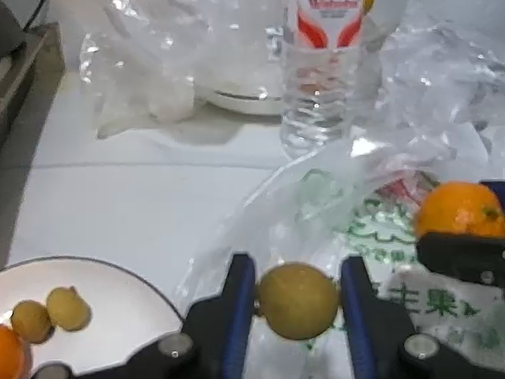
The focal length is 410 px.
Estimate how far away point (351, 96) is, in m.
0.35
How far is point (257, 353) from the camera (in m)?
0.20
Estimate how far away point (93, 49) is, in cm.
33.7
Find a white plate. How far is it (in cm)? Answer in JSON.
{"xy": [131, 312], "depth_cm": 21.0}
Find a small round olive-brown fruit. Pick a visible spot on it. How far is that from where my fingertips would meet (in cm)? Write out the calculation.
Where the fingertips would meet: pixel (293, 273), depth ≈ 13.1 cm
Small round olive-brown fruit: pixel (296, 294), depth ≈ 11.4 cm
Forward = object depth − fingertip depth = 11.4 − 13.1 = -1.7 cm
Right of the fingertips ≈ 0.1 cm
Down from the fingertips ≈ 0.2 cm
Straight-line distance = √(forward² + right² + down²) = √((-1.7)² + 0.1² + 0.2²) = 1.7 cm
